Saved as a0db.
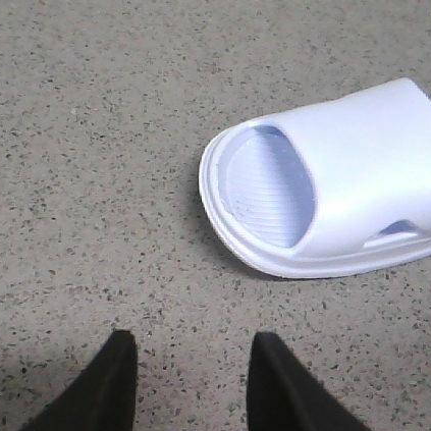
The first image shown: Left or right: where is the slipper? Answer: right
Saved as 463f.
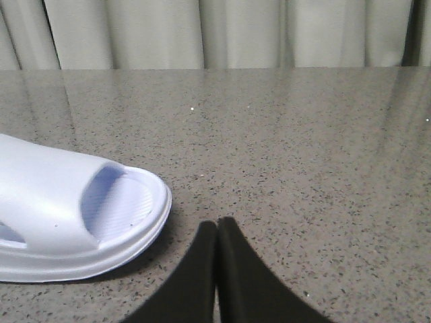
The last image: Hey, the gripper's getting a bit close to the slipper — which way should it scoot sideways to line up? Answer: left
